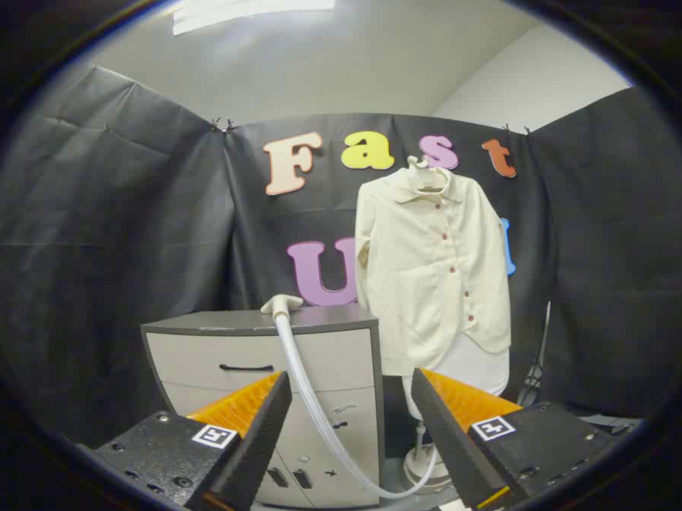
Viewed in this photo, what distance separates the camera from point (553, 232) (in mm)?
975

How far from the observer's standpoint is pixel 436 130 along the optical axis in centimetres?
103.8

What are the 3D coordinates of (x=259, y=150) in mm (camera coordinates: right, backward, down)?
(-360, -957, -530)

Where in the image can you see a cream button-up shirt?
(434, 265)

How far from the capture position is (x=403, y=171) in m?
0.666

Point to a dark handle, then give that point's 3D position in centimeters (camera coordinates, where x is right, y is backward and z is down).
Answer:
(246, 368), at (-17.7, -38.8, 23.3)

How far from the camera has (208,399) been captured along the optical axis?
0.377 metres

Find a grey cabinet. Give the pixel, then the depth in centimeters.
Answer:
[316, 352], 40.5 centimeters

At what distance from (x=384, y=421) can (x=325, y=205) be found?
0.840 m

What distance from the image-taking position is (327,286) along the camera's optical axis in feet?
3.116

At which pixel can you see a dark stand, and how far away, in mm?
(536, 368), 1029 mm

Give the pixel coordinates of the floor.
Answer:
[389,481]

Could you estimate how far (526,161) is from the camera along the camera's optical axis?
3.433 feet

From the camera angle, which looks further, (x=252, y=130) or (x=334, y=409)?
(x=252, y=130)

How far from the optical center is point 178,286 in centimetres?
67.3

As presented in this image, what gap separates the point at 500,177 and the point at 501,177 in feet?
0.037

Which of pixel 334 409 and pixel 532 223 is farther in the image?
pixel 532 223

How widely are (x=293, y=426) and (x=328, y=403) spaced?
108 mm

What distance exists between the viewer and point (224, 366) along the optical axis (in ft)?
1.258

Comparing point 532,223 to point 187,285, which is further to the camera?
point 532,223

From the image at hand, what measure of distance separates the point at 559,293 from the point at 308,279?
1.267 m

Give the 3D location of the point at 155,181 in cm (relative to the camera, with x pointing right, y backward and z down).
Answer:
(-63.0, -63.1, -29.9)
